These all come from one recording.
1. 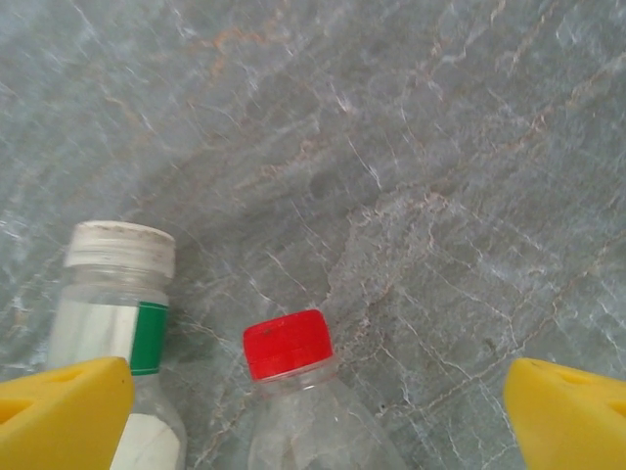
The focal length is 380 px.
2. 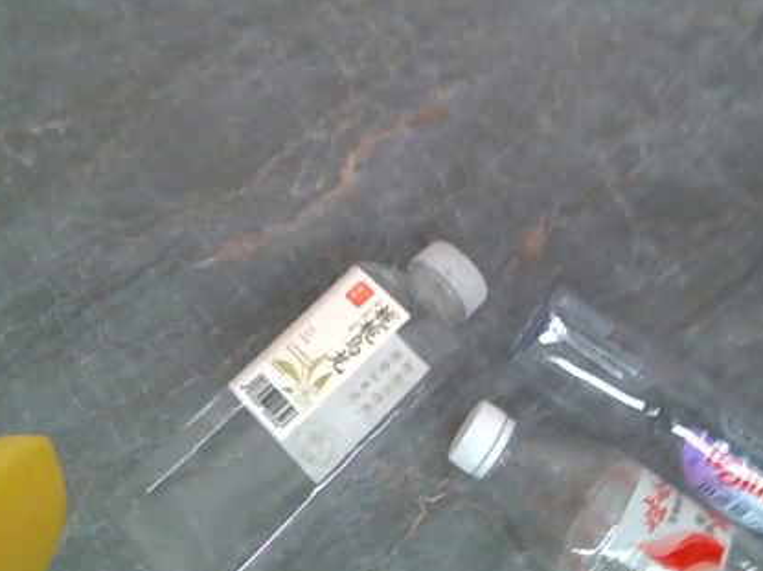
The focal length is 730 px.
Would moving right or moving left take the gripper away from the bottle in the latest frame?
Left.
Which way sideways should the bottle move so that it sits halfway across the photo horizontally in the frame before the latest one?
Right.
